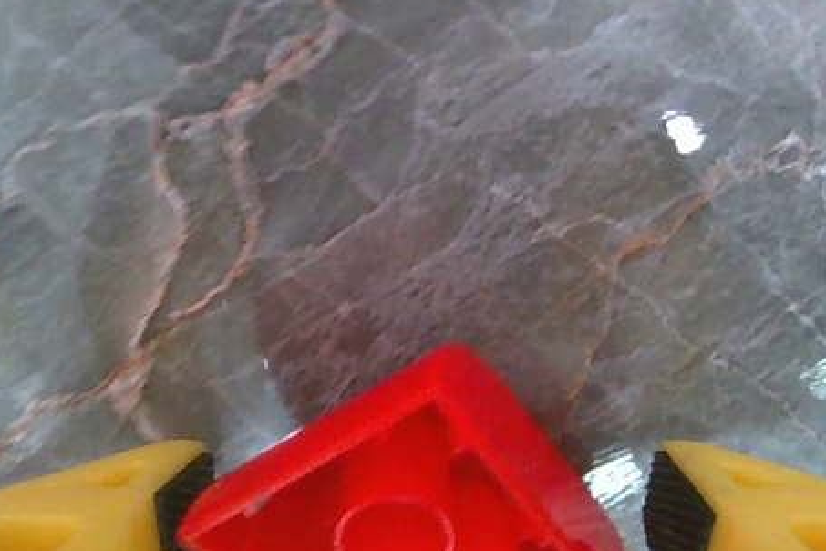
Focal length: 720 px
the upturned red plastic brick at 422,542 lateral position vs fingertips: 1 mm left
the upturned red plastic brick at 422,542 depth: 77 mm
